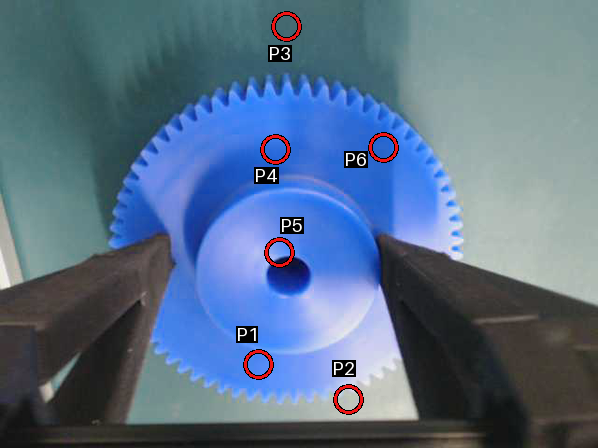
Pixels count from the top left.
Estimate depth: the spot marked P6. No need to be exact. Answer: 16 cm
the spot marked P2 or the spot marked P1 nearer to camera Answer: the spot marked P1
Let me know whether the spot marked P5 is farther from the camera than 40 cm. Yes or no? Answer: no
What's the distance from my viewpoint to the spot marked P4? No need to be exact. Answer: 16 cm
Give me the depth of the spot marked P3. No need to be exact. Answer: 16 cm
